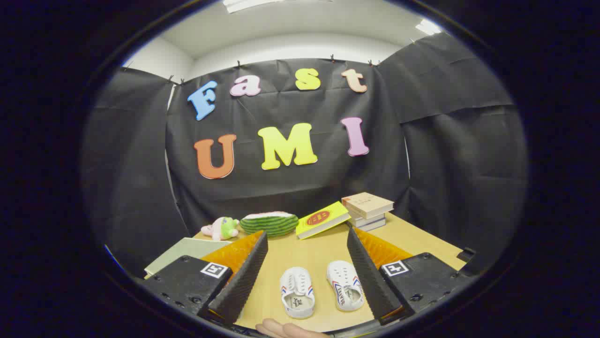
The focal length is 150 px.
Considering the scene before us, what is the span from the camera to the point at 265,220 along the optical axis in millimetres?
658

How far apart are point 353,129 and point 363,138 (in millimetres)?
103

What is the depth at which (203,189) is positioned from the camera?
892 mm

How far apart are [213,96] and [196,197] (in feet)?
3.005

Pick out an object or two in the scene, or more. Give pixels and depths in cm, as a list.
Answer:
- striped green watermelon-slice cushion (270,223): 65.7 cm
- pale wooden worktop (314,253): 51.2 cm
- yellow book (322,219): 68.5 cm

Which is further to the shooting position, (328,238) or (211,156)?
(211,156)

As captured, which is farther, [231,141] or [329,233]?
[231,141]

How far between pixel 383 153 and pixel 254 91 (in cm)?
113.7

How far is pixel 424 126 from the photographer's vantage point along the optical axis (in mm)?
846

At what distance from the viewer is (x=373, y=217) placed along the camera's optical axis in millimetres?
596

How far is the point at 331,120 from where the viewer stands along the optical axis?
3.335 feet

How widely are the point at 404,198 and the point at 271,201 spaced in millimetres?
1088

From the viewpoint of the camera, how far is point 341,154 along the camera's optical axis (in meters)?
1.017

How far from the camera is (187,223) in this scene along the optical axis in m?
0.854

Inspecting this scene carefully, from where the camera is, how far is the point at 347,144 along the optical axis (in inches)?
40.34

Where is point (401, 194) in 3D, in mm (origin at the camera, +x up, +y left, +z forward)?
(-228, -831, 1077)

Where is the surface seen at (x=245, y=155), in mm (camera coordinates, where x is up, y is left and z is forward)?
(118, 389, 941)
